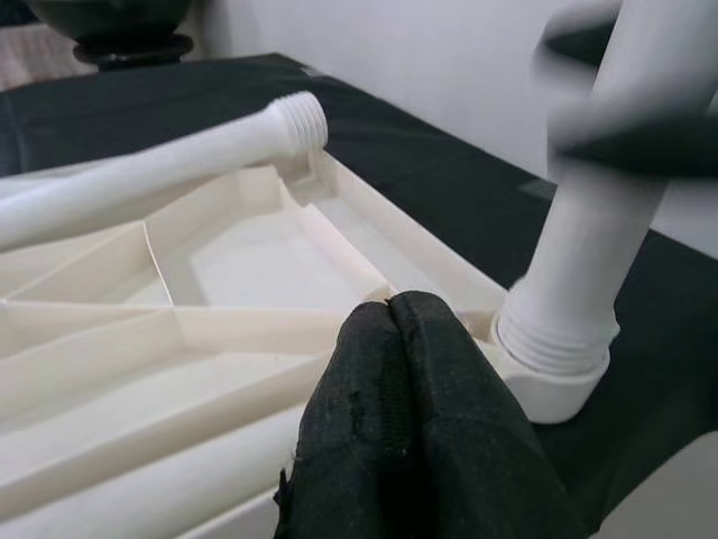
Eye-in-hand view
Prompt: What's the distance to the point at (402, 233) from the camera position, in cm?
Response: 33.8

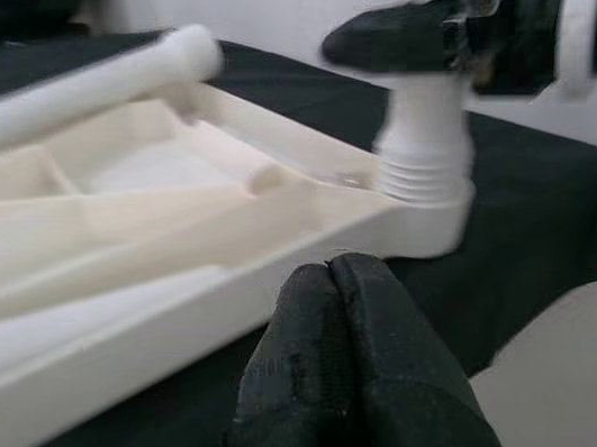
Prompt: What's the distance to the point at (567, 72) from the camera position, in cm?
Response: 16.8

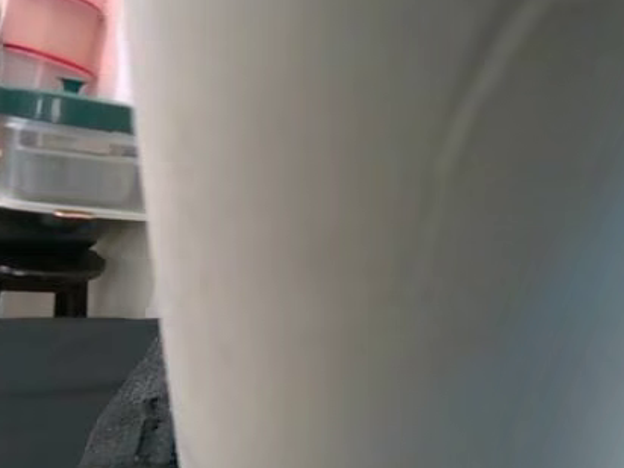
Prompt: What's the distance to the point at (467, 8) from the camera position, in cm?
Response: 4.5

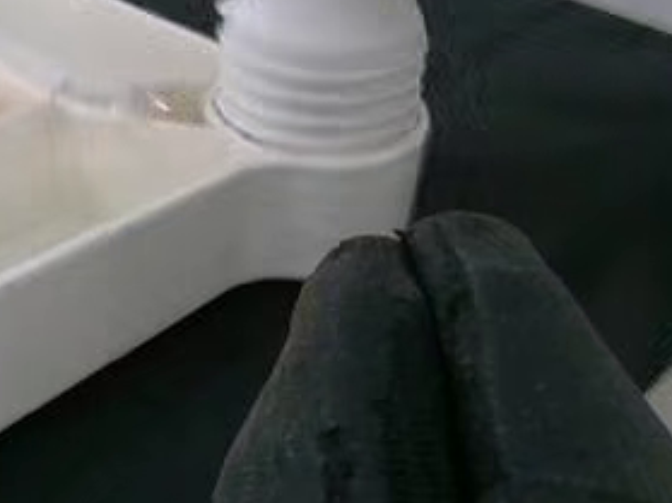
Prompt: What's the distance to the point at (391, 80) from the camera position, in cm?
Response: 23.5

